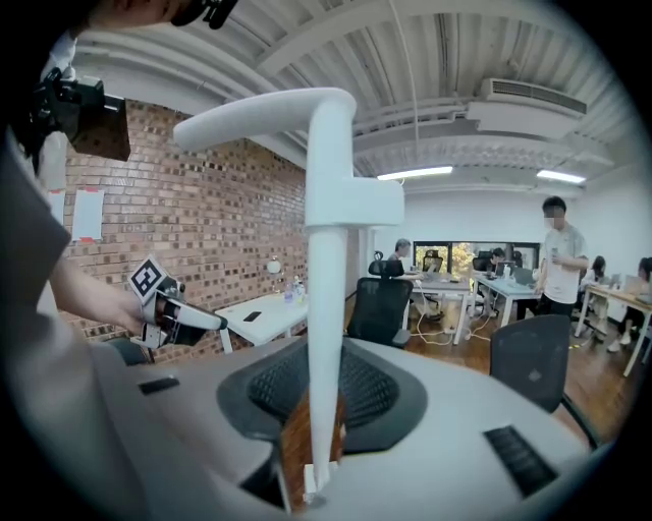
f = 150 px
need distance the surface at (230, 159) to the surface at (272, 330)
Use metres.

1.48

Let me know the depth of the surface at (230, 159). Use metres.

1.12

From this vantage point, how far off is the surface at (429, 183)? Use metres.

2.51

I wonder if the surface at (417, 164) is further away from the camera than the surface at (292, 142). Answer yes or no.

Yes.

Could you estimate how far the surface at (429, 161) is from the camera? Use metres.

2.44

At what distance from the camera does the surface at (272, 330) appear? Use metres.

0.87

How far is the surface at (425, 266) from where the picture was taken? Use metres.

2.86

Please estimate how far the surface at (292, 142) lies from the surface at (429, 183). Use metres.

2.61

